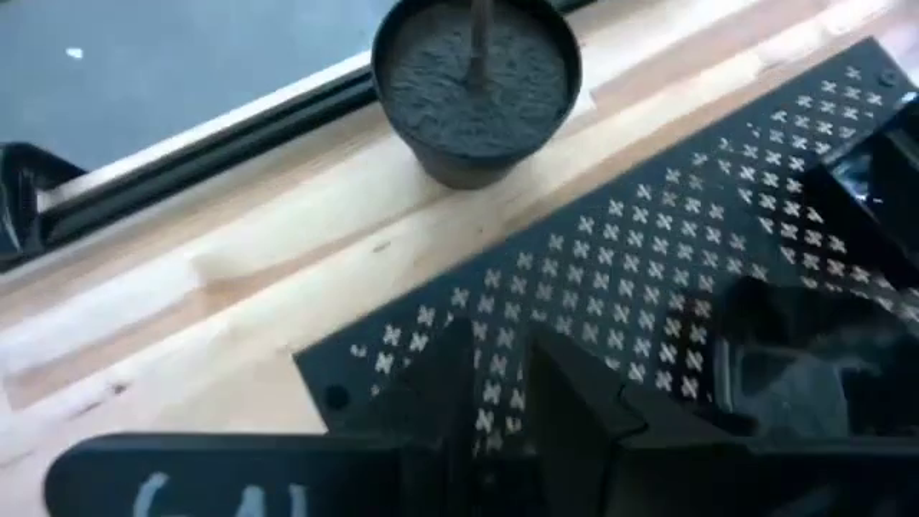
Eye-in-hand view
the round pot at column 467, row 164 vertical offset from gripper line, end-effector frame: 0.017 m up
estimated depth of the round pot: 0.266 m
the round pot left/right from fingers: 0.008 m to the left
